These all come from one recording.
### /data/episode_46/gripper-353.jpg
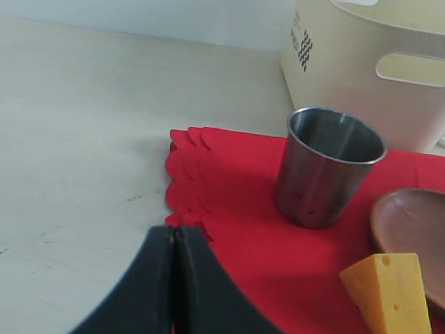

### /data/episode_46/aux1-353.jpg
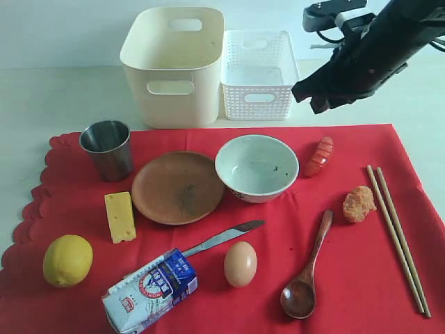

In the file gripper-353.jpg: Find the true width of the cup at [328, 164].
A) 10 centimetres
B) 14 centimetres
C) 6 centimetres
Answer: C
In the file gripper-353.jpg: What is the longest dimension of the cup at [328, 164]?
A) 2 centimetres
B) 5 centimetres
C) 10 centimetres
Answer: C
